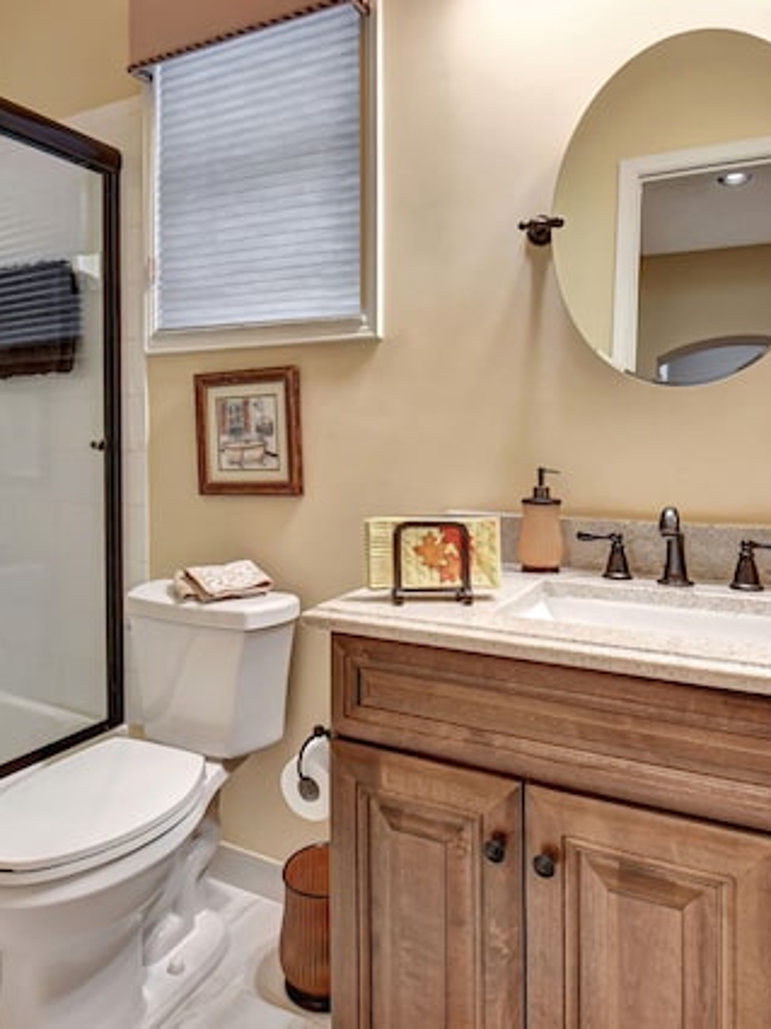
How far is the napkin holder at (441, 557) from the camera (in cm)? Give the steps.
Opposite edges: (364, 553), (501, 553)
Actual size ≈ 23.9 cm
Size in pixels = 501 - 364 = 137 px
Focal length ≈ 710 px
Depth = focal length × actual size / size in pixels = 710 × 23.9 / 137 = 123.9 cm
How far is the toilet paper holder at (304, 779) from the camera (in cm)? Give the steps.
Opposite edges: (317, 724), (303, 799)
Actual size ≈ 16.1 cm
Size in pixels = √((317 - 303)² + (799 - 724)²) = 76 px
Depth = focal length × actual size / size in pixels = 710 × 16.1 / 76 = 150.4 cm
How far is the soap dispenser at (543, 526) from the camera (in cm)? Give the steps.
Opposite edges: (541, 466), (540, 573)
Actual size ≈ 21.3 cm
Size in pixels = √((541 - 540)² + (573 - 466)²) = 107 px
Depth = focal length × actual size / size in pixels = 710 × 21.3 / 107 = 141.3 cm
